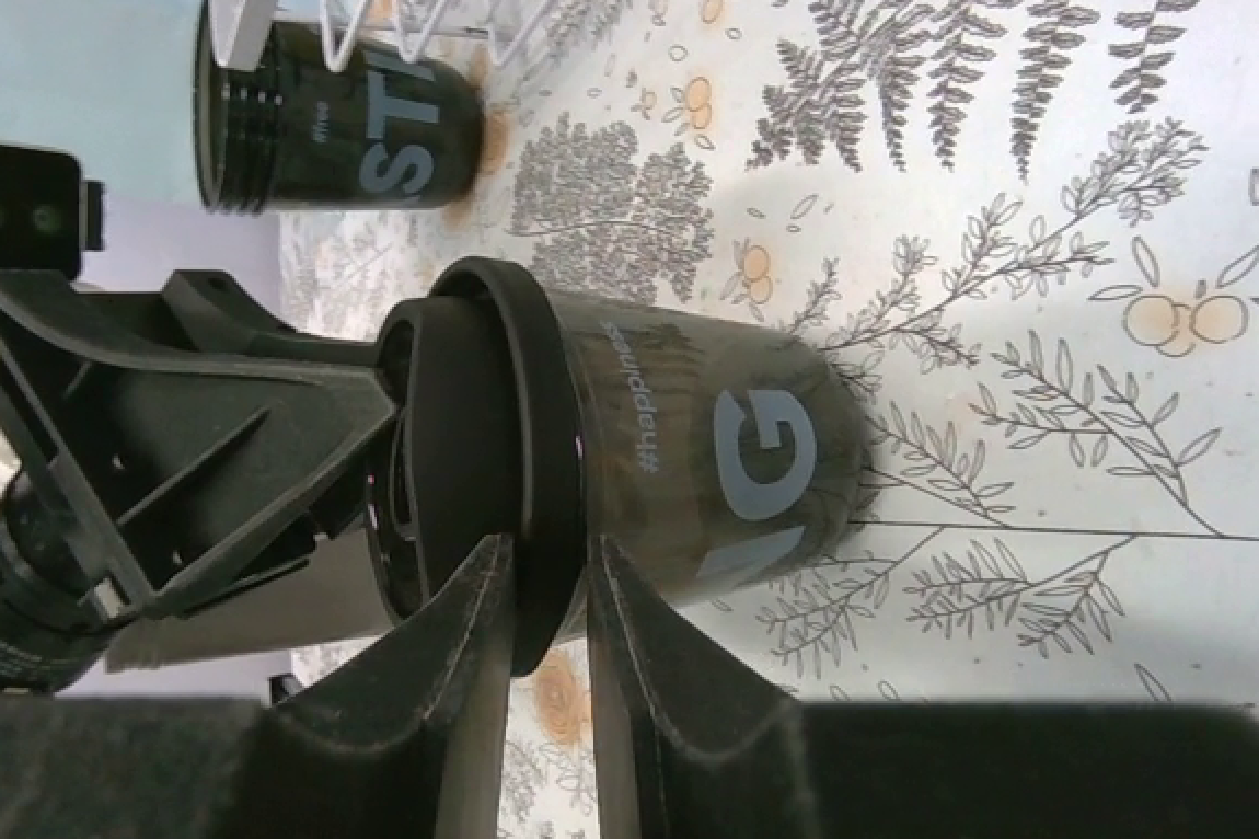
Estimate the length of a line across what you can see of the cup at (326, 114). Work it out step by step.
Real span ≈ 12.7 cm
Edges: (196, 106), (482, 125)
Span in the image = √((482 - 196)² + (125 - 106)²) = 287 px
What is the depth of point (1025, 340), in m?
0.175
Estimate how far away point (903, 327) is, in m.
0.200
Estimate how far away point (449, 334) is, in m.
0.166
